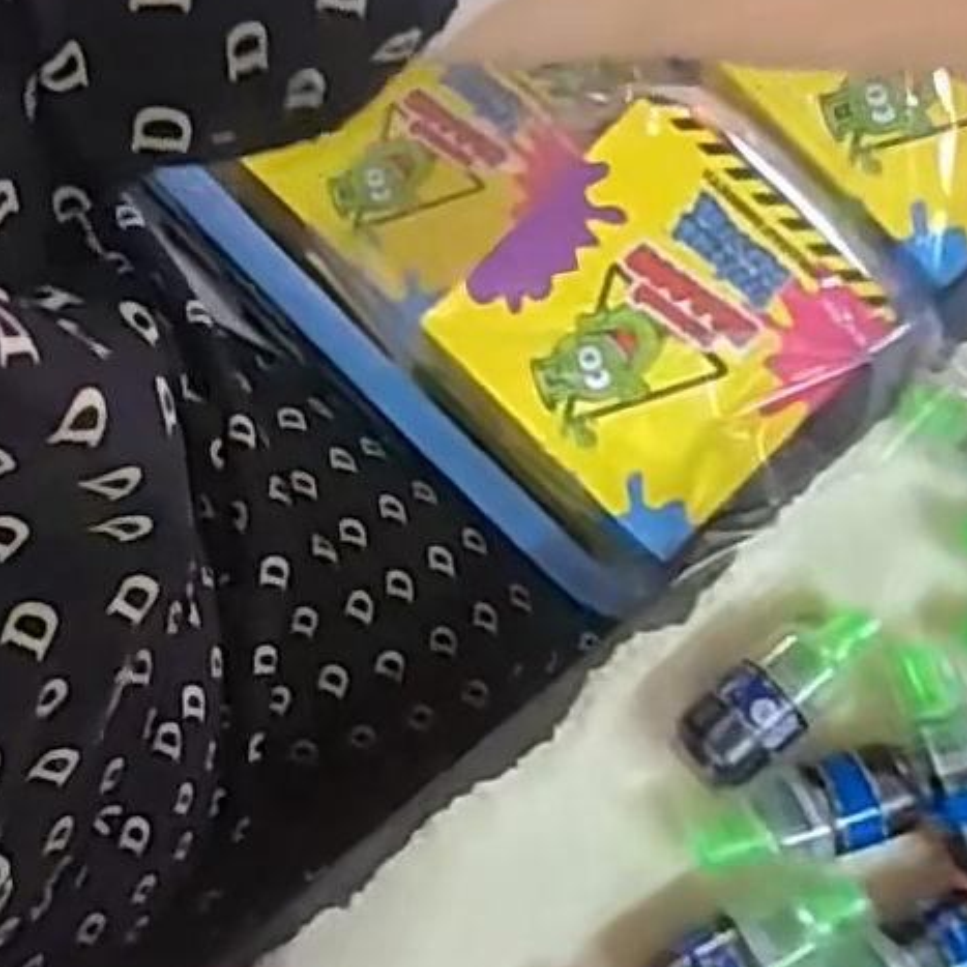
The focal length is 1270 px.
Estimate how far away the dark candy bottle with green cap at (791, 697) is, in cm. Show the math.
Opposite edges: (693, 767), (871, 614)
Actual size ≈ 8.0 cm
Size in pixels = √((871 − 693)² + (767 − 614)²) = 235 px
Depth = focal length × actual size / size in pixels = 1270 × 8.0 / 235 = 43.2 cm
